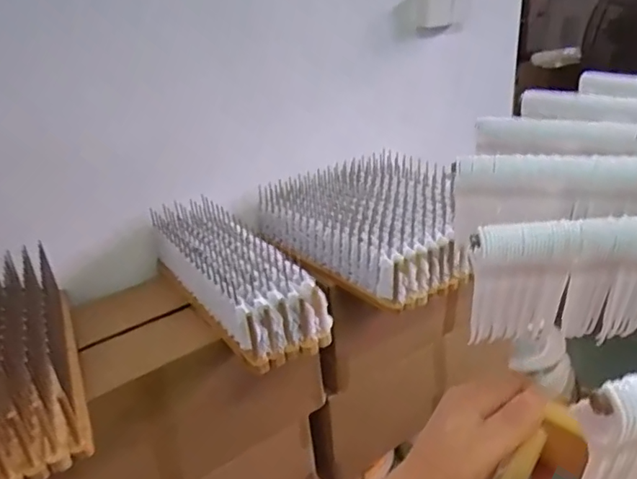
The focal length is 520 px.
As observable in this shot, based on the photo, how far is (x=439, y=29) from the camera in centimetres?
143.8

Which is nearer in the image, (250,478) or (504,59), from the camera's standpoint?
(250,478)

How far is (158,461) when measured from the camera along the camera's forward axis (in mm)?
951

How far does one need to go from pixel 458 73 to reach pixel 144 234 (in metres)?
0.994

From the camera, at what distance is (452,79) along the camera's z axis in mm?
1517

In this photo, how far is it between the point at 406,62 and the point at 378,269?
689 mm

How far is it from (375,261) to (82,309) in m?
0.606

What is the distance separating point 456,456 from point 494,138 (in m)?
0.254

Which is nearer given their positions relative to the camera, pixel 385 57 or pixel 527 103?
pixel 527 103

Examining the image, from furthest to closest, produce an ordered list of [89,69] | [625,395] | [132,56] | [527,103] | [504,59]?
[504,59]
[132,56]
[89,69]
[527,103]
[625,395]

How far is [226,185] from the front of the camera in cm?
117.4

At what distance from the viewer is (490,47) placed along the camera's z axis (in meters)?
1.541

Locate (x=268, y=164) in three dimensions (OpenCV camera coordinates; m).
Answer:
(-0.118, -0.176, 1.230)

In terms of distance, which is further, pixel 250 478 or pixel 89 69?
pixel 250 478

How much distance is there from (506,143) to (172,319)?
0.788 meters

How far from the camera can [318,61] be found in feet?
4.034

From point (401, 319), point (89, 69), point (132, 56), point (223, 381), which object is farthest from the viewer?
point (401, 319)

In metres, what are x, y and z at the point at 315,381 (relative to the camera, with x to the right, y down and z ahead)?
(-0.007, 0.309, 1.132)

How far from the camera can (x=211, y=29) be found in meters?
0.912

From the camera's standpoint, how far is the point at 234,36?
98.4 centimetres

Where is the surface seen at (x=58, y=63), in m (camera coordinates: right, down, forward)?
(-0.257, -0.174, 0.515)

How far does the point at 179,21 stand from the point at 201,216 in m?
0.406

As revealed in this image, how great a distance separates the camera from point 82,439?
0.725 metres
